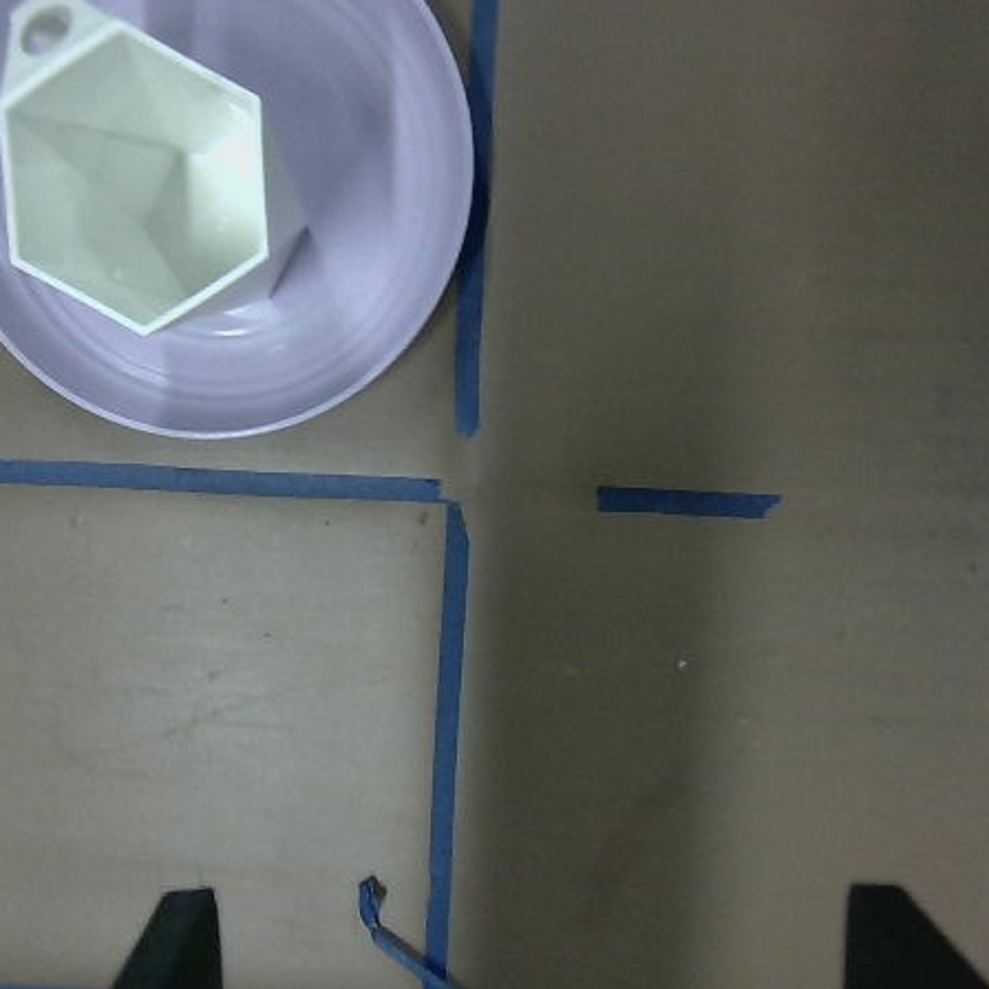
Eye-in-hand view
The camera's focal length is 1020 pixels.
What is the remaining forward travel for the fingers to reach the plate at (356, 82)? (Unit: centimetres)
24.7 cm
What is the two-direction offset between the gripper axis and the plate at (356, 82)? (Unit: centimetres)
5.1 cm left; 20.1 cm up
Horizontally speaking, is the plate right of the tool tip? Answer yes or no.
no
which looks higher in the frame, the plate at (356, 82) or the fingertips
the plate at (356, 82)
